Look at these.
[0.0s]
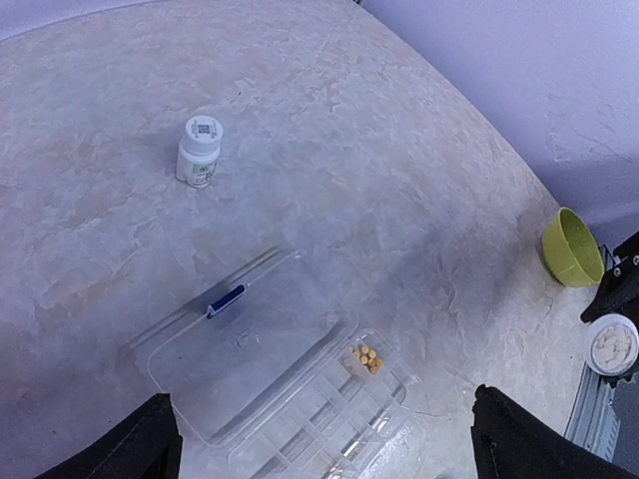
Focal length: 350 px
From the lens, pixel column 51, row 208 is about nineteen centimetres away.
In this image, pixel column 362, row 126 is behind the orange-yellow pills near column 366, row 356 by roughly thirteen centimetres.
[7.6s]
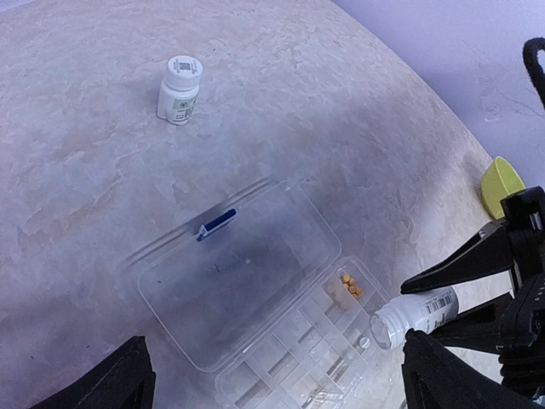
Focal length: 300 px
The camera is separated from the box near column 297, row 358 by seventeen centimetres.
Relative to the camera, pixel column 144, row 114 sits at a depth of twenty-two centimetres.
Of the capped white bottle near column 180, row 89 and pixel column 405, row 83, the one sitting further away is pixel column 405, row 83.
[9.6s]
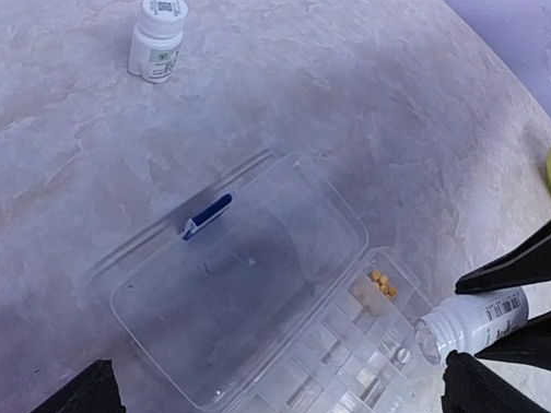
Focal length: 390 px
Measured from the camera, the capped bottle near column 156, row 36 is eighteen centimetres away.
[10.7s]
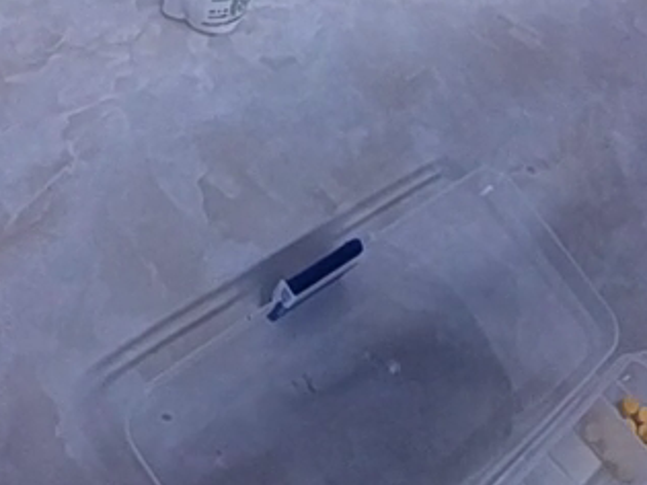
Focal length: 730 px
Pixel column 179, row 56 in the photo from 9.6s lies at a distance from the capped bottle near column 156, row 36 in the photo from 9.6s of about five centimetres.
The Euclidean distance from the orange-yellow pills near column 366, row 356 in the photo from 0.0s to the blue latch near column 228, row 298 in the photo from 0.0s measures ten centimetres.
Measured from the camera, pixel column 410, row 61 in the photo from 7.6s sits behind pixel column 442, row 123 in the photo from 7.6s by fourteen centimetres.
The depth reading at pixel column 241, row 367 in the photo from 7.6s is sixteen centimetres.
